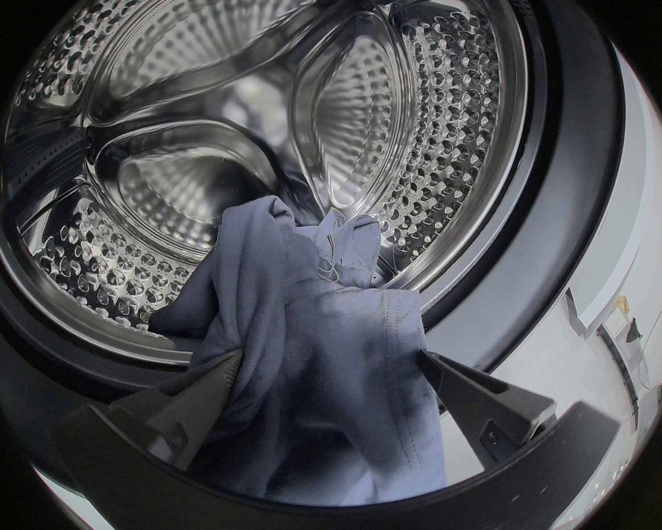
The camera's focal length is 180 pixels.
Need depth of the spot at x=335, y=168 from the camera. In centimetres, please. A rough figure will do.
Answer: Roughly 27cm
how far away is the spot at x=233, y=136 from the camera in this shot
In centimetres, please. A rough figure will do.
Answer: Roughly 18cm
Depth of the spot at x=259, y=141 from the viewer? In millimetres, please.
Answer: Roughly 193mm
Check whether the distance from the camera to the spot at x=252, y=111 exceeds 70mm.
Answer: Yes
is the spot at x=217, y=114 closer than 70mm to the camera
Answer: No
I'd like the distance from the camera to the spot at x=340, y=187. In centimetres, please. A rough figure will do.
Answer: Roughly 29cm
